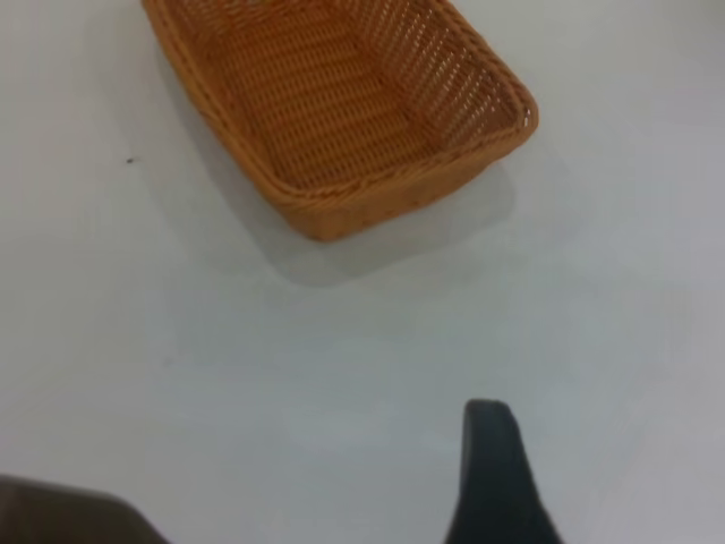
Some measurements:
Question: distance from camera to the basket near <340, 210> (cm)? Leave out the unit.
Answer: 41.0

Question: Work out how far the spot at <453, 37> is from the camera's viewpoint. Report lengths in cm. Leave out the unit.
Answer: 51.4

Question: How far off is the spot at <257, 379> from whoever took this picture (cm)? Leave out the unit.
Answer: 44.3

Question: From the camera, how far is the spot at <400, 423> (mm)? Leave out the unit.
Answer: 435

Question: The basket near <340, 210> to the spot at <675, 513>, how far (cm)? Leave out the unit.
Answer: 27.2

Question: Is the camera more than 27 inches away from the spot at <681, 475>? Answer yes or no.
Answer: no

